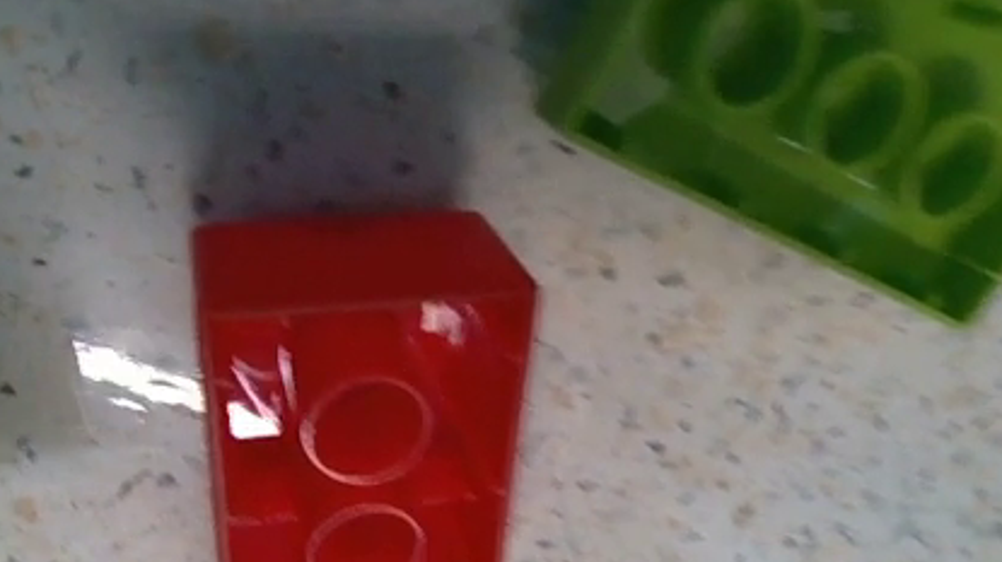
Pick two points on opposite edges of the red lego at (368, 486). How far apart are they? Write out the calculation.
Real size ≈ 3.0 cm
Endpoints: (212, 499), (511, 475)
Size in the image = √((511 - 212)² + (499 - 475)²) = 300 px
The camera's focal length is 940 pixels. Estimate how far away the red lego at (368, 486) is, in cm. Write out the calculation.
Depth = focal length · real size / size in the image = 940 · 3.0 / 300 = 9.4 cm
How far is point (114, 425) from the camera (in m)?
0.11
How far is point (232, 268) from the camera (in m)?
0.09
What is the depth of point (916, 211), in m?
0.11
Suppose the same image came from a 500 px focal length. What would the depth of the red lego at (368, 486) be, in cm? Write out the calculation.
Depth = focal length · real size / size in the image = 500 · 3.0 / 300 = 5.0 cm
